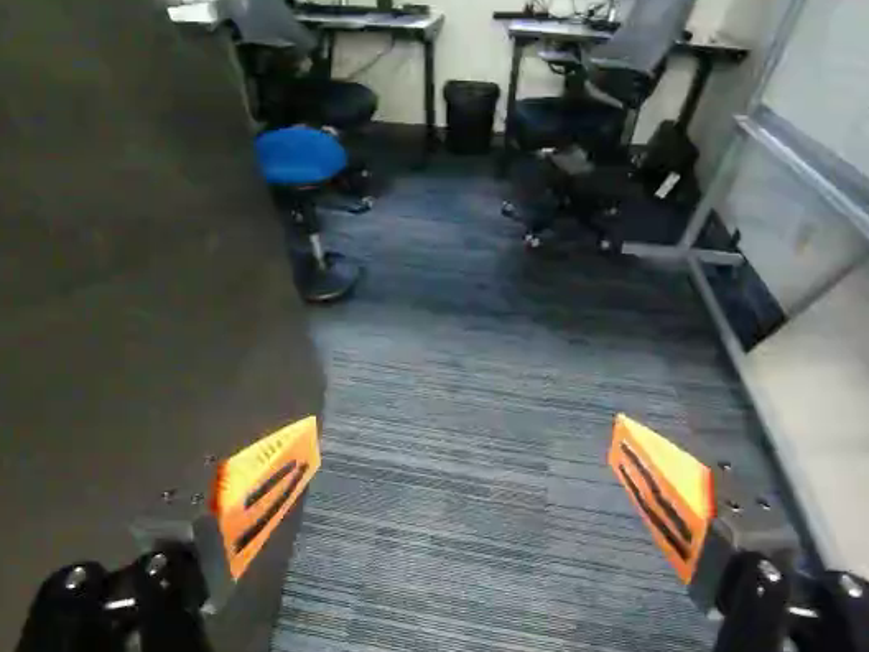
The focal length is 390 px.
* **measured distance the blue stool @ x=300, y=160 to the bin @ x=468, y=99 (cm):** 174.0
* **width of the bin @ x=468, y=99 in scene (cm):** 31.4
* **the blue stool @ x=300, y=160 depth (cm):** 125.6
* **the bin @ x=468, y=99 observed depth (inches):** 100.9
